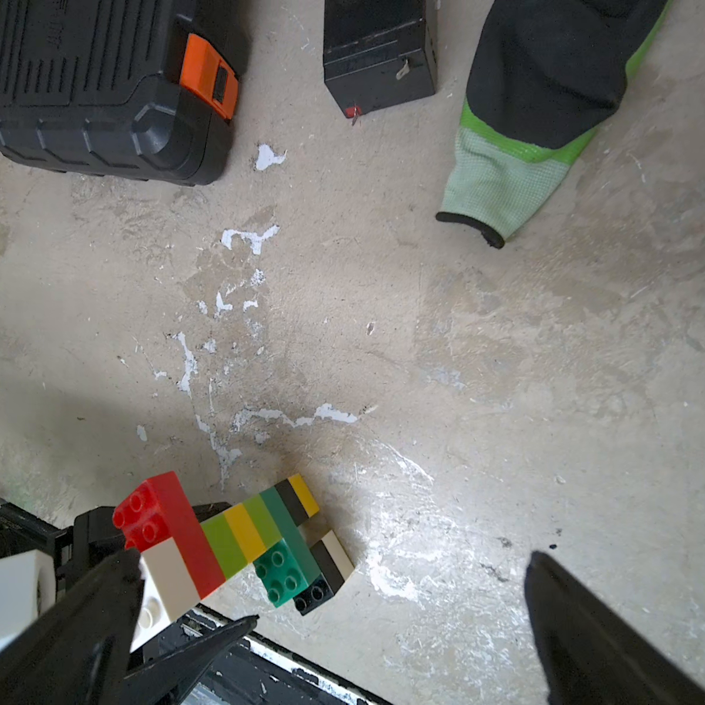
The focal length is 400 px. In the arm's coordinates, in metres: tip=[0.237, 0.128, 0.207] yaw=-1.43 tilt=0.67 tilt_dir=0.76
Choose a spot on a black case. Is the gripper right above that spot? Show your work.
Black case: pixel (86, 106)
Spot straight below the gripper: (446, 448)
Offset right in the picture ≈ -0.270 m
Offset up in the picture ≈ 0.250 m
Picture right, in the arm's axes = (cos(yaw), sin(yaw)) = (cos(-1.43), sin(-1.43)) = (0.140, -0.990)
Picture up, in the arm's axes = (-sin(yaw), cos(yaw)) = (0.990, 0.140)
Move = offset right × picture right + offset up × picture up = -0.270 × (0.140, -0.990) + 0.250 × (0.990, 0.140) = (0.210, 0.302) m
New position = tip + move = (0.237, 0.128) + (0.210, 0.302) = (0.447, 0.430) m
Distance to move = √(0.210² + 0.302²) = 0.368 m
Lined up (within 0.02 m)? 0.368 ≥ 0.02, so no
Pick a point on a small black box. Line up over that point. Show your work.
Small black box: pixel (380, 62)
Spot straight below the gripper: (446, 448)
Offset right in the picture ≈ -0.032 m
Offset up in the picture ≈ 0.234 m
Picture right, in the arm's axes = (cos(yaw), sin(yaw)) = (cos(-1.43), sin(-1.43)) = (0.140, -0.990)
Picture up, in the arm's axes = (-sin(yaw), cos(yaw)) = (0.990, 0.140)
Move = offset right × picture right + offset up × picture up = -0.032 × (0.140, -0.990) + 0.234 × (0.990, 0.140) = (0.227, 0.064) m
New position = tip + move = (0.237, 0.128) + (0.227, 0.064) = (0.464, 0.192) m
Distance to move = √(0.227² + 0.064²) = 0.236 m
Lined up to begin with (within 0.02 m)? 0.236 ≥ 0.02, so no
